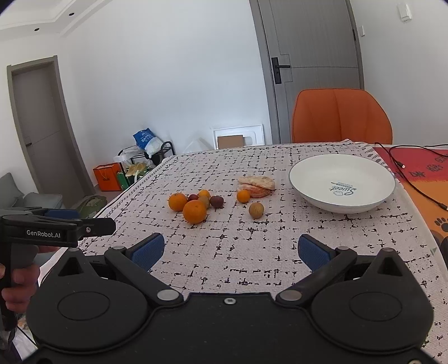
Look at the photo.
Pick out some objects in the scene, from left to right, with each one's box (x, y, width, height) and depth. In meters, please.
orange box: [93, 163, 29, 28], 2.320 m
blue plastic bag: [133, 128, 29, 28], 1.941 m
orange fruit: [168, 193, 19, 19], 0.395 m
orange fruit: [183, 200, 24, 24], 0.349 m
brown round fruit: [198, 196, 12, 13], 0.389 m
brown round fruit: [210, 196, 14, 13], 0.386 m
cardboard box: [217, 135, 28, 14], 1.896 m
orange fruit: [237, 189, 13, 14], 0.387 m
brown round fruit: [249, 202, 15, 17], 0.339 m
gray door: [258, 0, 104, 143], 1.355 m
white bowl: [289, 154, 106, 60], 0.373 m
orange chair: [291, 89, 102, 55], 0.799 m
black cable: [375, 142, 73, 69], 0.401 m

